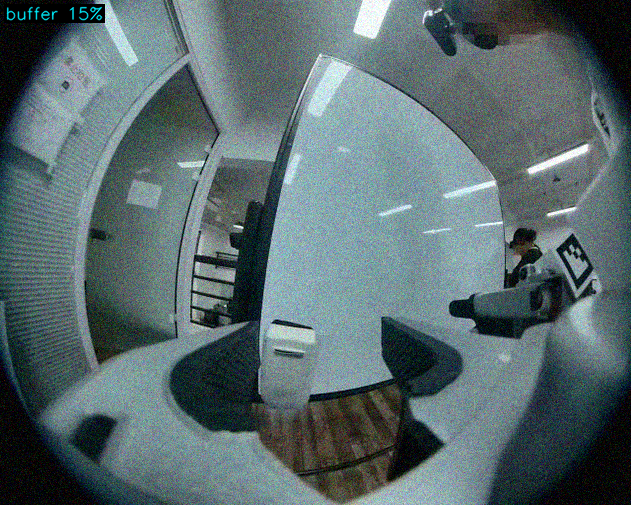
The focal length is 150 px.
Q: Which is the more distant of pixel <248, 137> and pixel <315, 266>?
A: Looks like pixel <248, 137>.
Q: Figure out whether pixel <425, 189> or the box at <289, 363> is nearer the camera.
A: Going with the box at <289, 363>.
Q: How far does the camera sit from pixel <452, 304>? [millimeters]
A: The camera is 169 millimeters from pixel <452, 304>.
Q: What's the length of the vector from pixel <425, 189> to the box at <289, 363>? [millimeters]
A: Around 428 millimeters, point to point.
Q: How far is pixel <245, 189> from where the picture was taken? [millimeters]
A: It's 3392 millimeters away.
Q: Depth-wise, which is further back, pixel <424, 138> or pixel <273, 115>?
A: Looks like pixel <273, 115>.
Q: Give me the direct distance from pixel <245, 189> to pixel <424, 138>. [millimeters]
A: Roughly 3935 millimeters in a straight line.
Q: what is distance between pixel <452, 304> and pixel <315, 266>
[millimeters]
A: It's about 217 millimeters.
